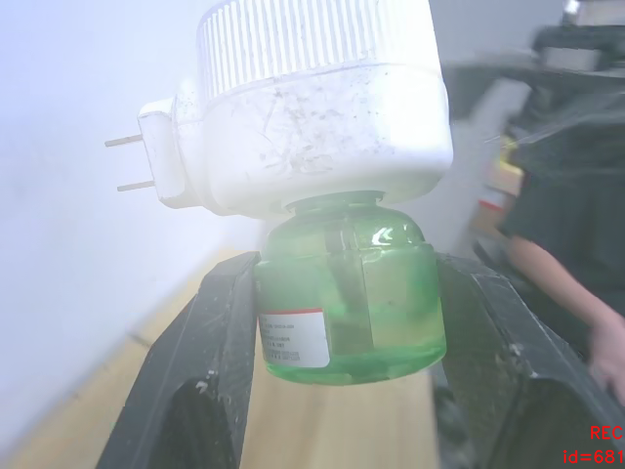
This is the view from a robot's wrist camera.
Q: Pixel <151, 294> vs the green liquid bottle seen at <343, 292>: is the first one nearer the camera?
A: No.
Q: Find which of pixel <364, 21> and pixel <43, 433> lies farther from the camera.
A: Pixel <43, 433>.
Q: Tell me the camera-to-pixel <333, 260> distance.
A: 7.7 cm.
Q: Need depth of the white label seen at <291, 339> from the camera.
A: 8.0 cm.
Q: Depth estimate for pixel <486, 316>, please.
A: 6.8 cm.
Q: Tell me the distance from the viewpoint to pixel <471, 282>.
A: 7.4 cm.
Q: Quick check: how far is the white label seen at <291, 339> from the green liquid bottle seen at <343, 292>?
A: 1.5 cm.
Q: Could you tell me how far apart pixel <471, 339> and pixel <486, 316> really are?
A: 0.7 cm.
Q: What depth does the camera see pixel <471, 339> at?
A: 7.2 cm.
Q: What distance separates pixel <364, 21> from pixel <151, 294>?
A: 34.7 cm.
